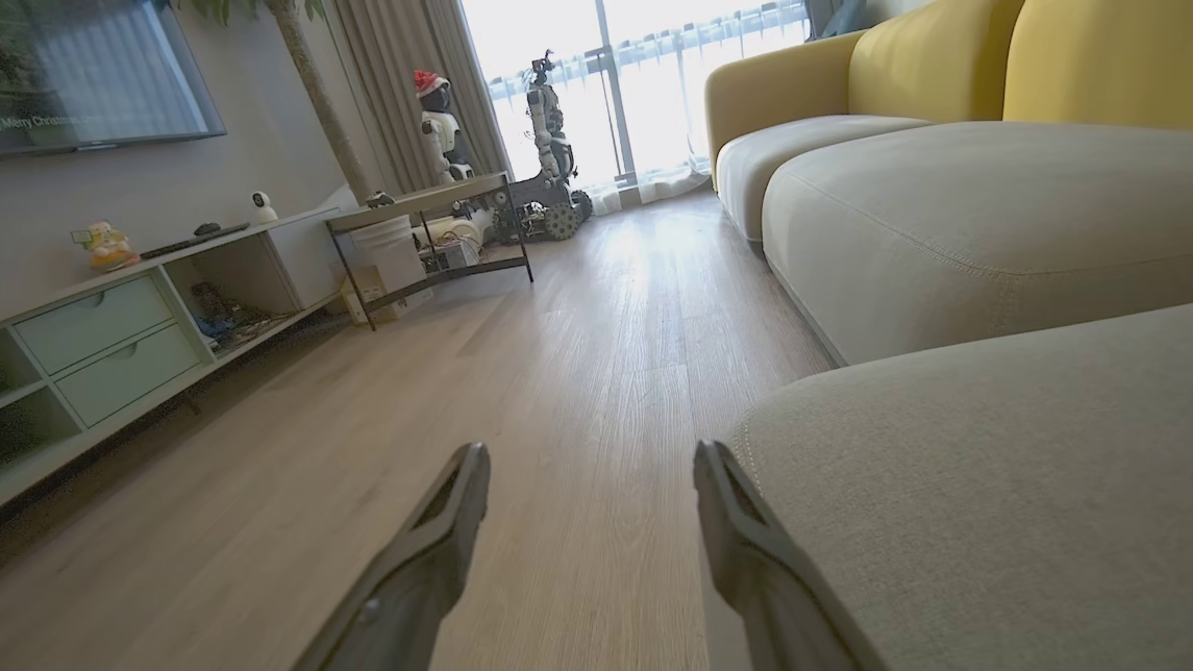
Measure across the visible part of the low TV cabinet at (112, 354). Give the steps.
Physical size ≈ 36.7 cm
Endpoints: (70, 287), (148, 412)
Size in pixels = √((148 - 70)² + (412 - 287)²) = 147 px
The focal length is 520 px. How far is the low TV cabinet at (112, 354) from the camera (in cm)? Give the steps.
Distance = focal length · physical size / size in pixels = 520 · 36.7 / 147 = 129.8 cm
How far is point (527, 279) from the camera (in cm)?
227.8
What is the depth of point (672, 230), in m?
2.424
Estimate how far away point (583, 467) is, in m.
0.915
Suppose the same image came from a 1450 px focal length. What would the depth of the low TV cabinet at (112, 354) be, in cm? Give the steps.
Distance = focal length · physical size / size in pixels = 1450 · 36.7 / 147 = 362.0 cm
